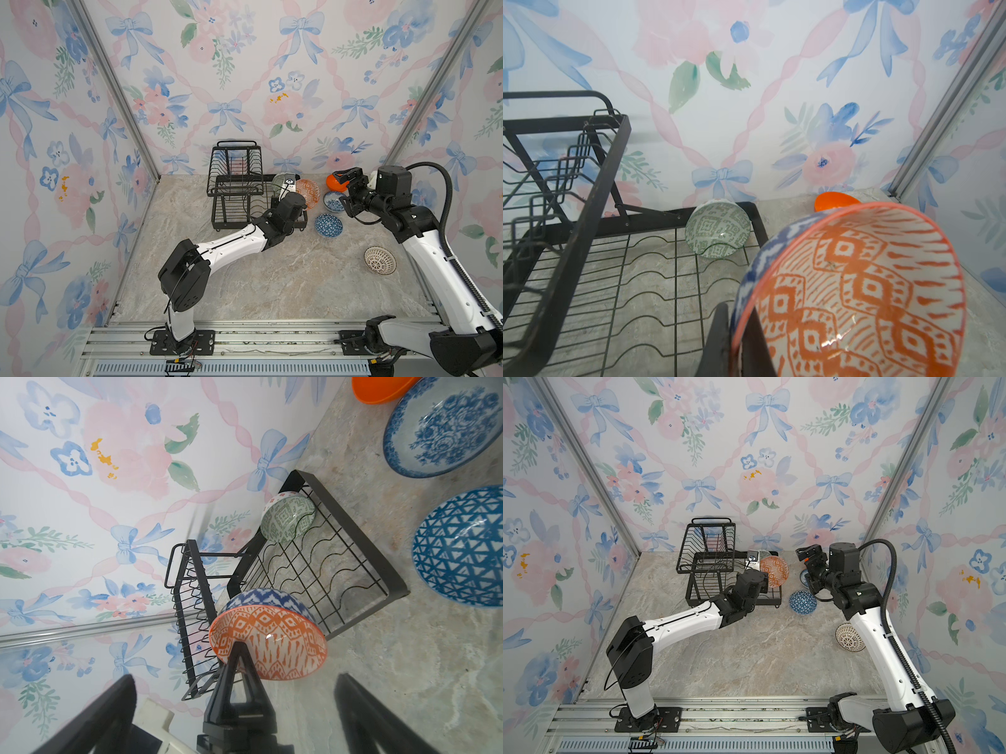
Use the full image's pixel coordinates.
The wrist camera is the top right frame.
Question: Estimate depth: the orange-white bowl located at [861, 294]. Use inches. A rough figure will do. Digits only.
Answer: 5

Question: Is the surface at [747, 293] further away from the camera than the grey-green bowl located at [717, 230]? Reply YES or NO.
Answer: NO

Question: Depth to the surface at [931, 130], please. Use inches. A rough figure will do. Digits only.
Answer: 22

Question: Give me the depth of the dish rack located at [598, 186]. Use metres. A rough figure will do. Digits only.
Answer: 0.16

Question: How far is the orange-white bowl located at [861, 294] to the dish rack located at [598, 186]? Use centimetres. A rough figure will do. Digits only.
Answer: 20

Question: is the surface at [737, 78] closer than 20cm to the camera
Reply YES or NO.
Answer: NO

